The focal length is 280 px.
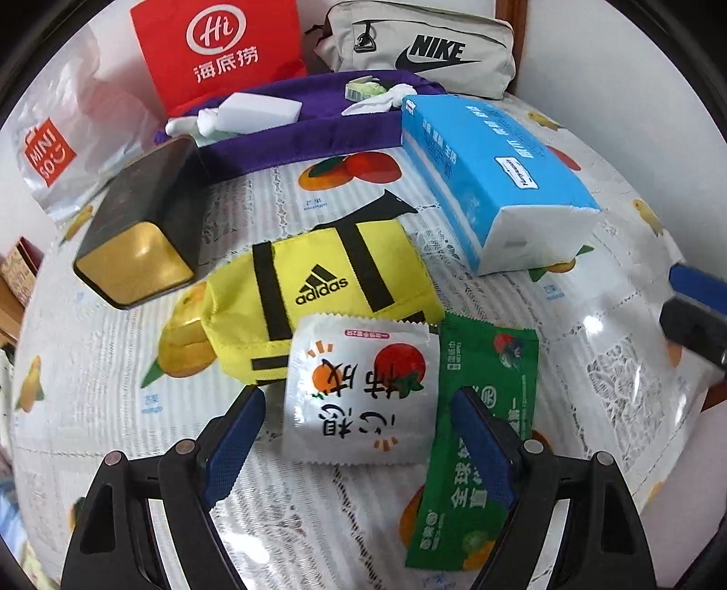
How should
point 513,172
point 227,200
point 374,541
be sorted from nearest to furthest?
1. point 374,541
2. point 513,172
3. point 227,200

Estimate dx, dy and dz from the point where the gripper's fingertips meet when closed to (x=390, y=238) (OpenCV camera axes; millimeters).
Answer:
(16, -73, 4)

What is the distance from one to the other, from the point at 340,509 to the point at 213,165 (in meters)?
0.267

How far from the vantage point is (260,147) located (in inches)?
7.78

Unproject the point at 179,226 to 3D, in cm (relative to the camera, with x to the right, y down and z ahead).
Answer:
(-11.1, -5.5, 14.0)

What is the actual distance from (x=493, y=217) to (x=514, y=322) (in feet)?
0.190

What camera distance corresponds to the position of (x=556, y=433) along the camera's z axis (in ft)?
0.348

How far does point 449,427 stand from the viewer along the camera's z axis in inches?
4.34

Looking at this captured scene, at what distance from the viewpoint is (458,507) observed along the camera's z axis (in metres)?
0.093

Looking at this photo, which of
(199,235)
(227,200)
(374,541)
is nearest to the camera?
(374,541)

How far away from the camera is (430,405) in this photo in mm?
110

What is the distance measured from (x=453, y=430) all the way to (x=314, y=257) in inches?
4.15

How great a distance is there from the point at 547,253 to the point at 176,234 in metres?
0.225

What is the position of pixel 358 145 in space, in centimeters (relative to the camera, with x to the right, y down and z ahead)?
(0.0, -15.3, 21.6)

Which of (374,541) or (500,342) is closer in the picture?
(374,541)

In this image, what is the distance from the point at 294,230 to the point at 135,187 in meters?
0.118

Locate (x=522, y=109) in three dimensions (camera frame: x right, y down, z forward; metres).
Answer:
(0.283, -0.357, 0.321)

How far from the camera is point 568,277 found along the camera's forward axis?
149 mm

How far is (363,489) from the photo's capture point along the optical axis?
0.339 feet

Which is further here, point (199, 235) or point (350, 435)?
point (199, 235)

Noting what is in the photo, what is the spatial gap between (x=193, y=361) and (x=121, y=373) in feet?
0.213

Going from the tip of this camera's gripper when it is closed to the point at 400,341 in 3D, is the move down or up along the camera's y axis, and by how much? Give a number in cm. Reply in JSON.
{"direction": "up", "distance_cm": 2.4}

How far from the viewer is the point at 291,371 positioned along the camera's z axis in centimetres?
10.6

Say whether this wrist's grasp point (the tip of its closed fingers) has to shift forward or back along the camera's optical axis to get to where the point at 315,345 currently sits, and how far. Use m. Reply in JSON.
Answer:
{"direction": "back", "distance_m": 0.022}

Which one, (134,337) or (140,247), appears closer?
(140,247)

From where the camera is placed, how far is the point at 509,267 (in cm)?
14.9

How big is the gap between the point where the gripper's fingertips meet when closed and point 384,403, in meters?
0.026
